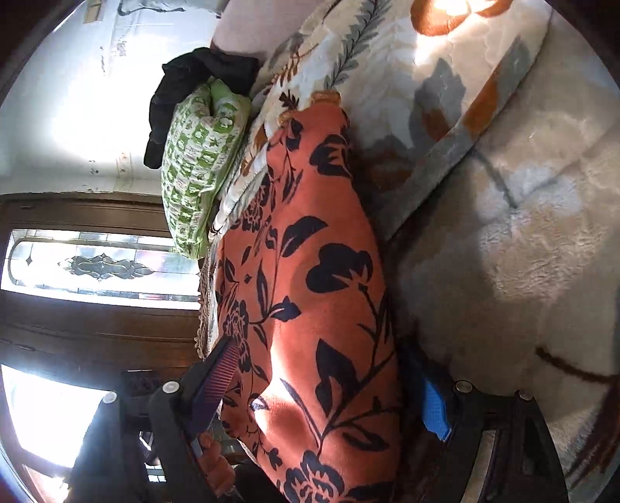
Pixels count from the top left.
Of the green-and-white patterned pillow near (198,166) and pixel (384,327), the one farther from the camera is the green-and-white patterned pillow near (198,166).
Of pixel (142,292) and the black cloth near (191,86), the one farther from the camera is pixel (142,292).
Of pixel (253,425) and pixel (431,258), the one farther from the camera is pixel (253,425).
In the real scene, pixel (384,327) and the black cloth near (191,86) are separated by 26.0 inches, point to point.
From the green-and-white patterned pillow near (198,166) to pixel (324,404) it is 20.3 inches.
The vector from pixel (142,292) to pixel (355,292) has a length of 46.5 inches.
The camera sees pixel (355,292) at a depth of 3.9 inches.
